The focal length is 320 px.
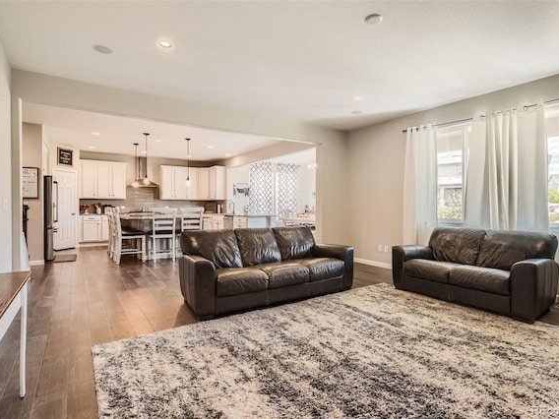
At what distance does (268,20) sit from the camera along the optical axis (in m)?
2.64

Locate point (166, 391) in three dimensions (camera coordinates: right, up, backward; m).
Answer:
(-0.67, -1.09, -1.89)

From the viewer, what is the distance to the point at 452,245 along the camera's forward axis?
166 inches

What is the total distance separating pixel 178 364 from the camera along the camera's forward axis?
2213mm

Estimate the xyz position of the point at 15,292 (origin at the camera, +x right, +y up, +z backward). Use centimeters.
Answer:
(-127, -40, -152)

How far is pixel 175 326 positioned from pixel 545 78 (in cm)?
509

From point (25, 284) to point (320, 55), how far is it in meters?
3.12

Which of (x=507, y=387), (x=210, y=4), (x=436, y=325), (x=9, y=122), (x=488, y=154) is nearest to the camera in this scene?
(x=507, y=387)

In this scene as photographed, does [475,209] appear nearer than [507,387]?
No

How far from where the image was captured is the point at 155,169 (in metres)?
9.93

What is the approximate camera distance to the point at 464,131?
4760 mm

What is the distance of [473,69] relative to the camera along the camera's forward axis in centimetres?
362

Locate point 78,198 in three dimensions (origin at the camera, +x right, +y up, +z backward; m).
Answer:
(-5.37, 0.30, -8.46)

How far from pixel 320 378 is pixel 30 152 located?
6751 mm

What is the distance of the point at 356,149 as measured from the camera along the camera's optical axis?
20.7ft

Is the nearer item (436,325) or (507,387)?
(507,387)

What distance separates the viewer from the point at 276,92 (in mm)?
4352

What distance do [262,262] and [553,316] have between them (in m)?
3.15

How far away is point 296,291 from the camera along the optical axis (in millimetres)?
3628

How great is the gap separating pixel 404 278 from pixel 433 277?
1.37ft

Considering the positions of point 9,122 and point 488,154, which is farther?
point 488,154

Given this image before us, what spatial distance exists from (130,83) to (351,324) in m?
3.82

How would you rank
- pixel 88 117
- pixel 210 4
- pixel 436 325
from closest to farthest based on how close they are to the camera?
pixel 210 4
pixel 436 325
pixel 88 117
